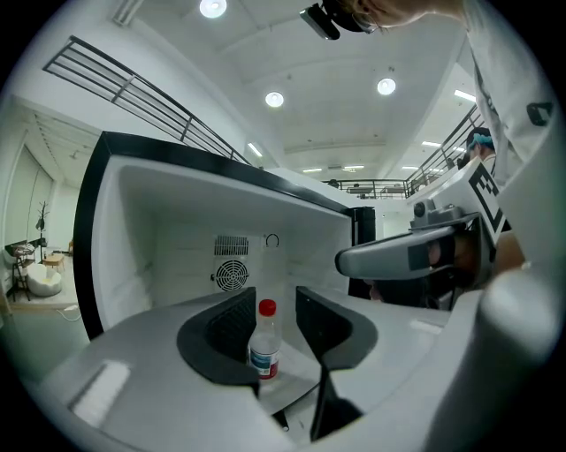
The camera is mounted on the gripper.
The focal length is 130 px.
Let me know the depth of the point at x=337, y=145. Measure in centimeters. Approximately 560.3 cm.
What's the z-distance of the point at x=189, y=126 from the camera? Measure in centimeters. Approximately 223.7 cm.
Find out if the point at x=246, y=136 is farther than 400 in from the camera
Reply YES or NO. NO.
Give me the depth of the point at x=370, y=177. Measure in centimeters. Approximately 717.4 cm.
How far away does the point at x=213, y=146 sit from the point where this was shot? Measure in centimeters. Approximately 294.9 cm.
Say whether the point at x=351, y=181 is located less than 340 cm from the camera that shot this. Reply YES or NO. NO.
